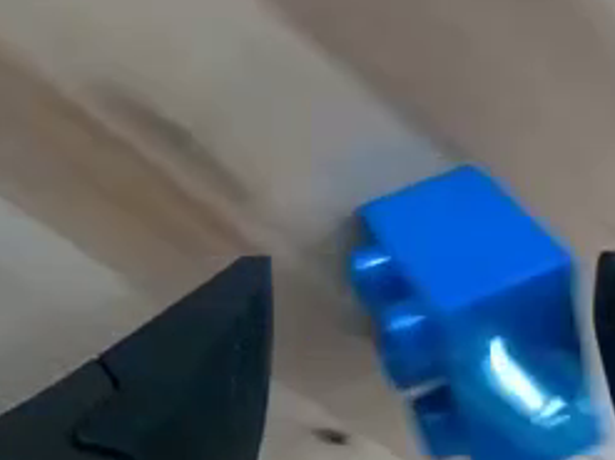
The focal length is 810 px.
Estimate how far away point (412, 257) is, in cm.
11.0
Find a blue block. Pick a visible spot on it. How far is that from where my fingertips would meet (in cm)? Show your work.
Where the fingertips would meet: pixel (439, 286), depth ≈ 10.9 cm
Blue block: pixel (459, 272), depth ≈ 10.6 cm
Ahead = object depth - fingertip depth = 10.6 - 10.9 = -0.3 cm
Right of the fingertips ≈ 0.2 cm
Down from the fingertips ≈ -0.2 cm
Distance = sqrt(ahead^2 + right^2 + down^2) = sqrt((-0.3)^2 + 0.2^2 + (-0.2)^2) = 0.4 cm
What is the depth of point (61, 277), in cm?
11.7
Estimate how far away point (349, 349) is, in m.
0.14
